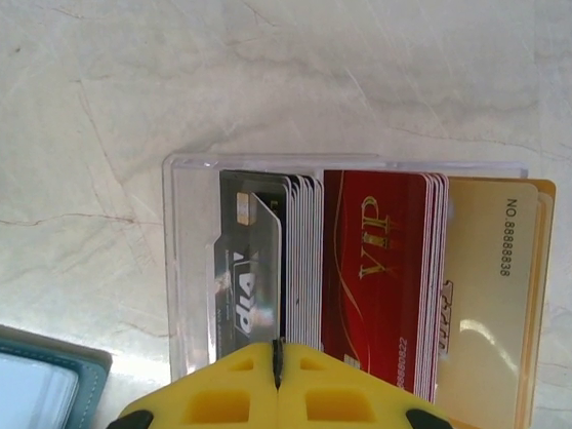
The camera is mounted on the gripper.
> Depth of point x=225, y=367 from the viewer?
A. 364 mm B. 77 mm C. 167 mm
B
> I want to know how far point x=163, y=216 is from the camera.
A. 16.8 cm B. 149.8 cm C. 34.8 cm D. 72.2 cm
A
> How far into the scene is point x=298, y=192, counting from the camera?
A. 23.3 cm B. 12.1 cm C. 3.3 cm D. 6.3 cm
B
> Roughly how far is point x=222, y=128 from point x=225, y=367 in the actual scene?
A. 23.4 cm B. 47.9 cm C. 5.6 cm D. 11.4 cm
D
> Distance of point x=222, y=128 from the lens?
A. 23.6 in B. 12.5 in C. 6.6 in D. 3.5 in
C
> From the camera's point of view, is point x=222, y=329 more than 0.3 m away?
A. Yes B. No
B
